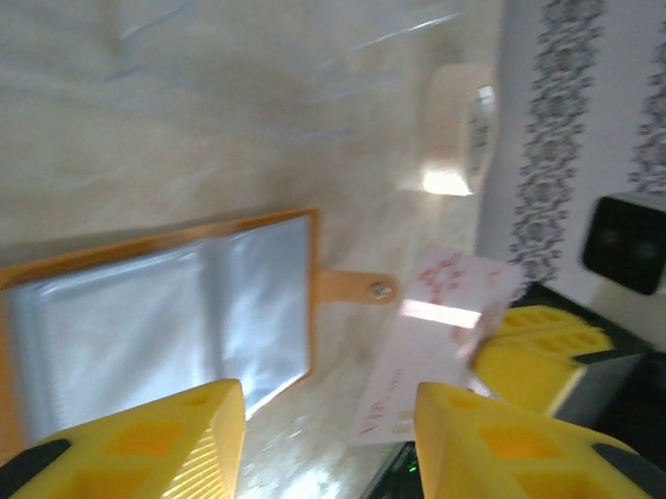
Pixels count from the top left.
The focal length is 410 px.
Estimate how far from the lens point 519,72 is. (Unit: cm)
around 57.3 cm

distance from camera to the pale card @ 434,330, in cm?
around 15.6 cm

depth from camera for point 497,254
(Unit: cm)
around 64.6 cm

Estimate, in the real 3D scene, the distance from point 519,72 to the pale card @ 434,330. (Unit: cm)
around 55.6 cm

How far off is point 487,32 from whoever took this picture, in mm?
around 468 mm

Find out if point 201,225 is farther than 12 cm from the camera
yes

